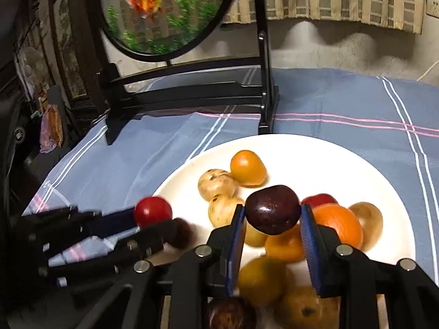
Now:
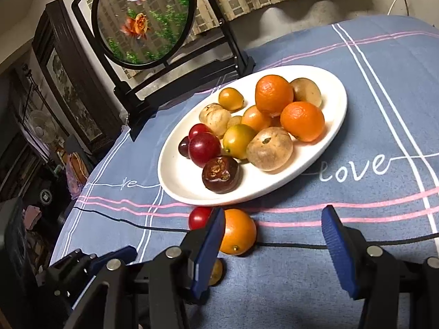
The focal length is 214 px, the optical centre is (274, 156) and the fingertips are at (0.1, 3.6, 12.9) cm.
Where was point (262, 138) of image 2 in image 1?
[302, 305]
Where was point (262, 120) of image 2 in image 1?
[300, 255]
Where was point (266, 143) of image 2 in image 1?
[308, 316]
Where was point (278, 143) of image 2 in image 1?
[325, 322]
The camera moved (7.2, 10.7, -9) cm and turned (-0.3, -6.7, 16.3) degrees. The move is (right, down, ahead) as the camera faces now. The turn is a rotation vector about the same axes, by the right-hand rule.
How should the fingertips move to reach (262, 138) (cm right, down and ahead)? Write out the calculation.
In image 1: (302, 305)
Lens distortion: too large to triangulate
Depth by eye ≈ 20.4 cm
Right of the camera = (x - centre x) * depth / focal length = (262 - 274) * 20.4 / 214 = -1.1 cm
Down from the camera = (y - centre y) * depth / focal length = (138 - 156) * 20.4 / 214 = -1.7 cm
Offset = (right, down, depth) - fingertips = (-1.1, -1.7, 20.4) - (0.1, 3.6, 12.9) = (-1.2, -5.3, 7.5) cm
Would closing now pinch that exact spot? no
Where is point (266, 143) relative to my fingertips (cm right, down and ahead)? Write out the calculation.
In image 1: (308, 316)
Lens distortion: too large to triangulate
Depth by eye ≈ 19.8 cm
Right of the camera = (x - centre x) * depth / focal length = (266 - 274) * 19.8 / 214 = -0.7 cm
Down from the camera = (y - centre y) * depth / focal length = (143 - 156) * 19.8 / 214 = -1.2 cm
Offset = (right, down, depth) - fingertips = (-0.7, -1.2, 19.8) - (0.1, 3.6, 12.9) = (-0.8, -4.8, 6.9) cm
Would closing now pinch that exact spot? no
